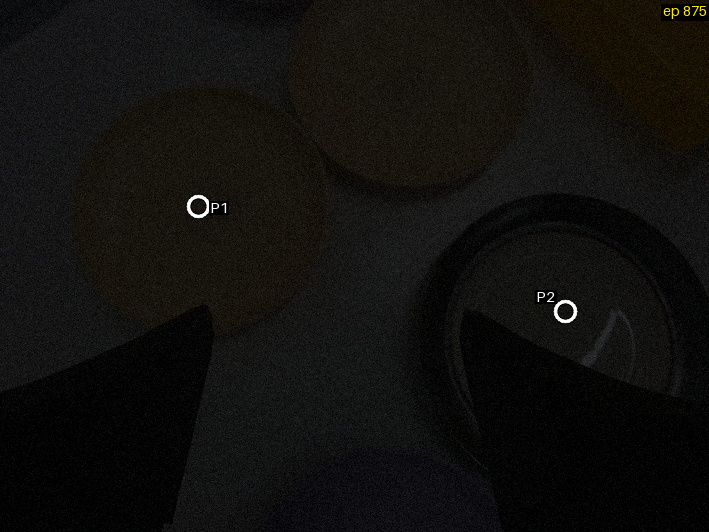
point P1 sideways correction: Left: 12.3 cm
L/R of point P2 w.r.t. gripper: Right
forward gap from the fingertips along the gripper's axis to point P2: 11.0 cm
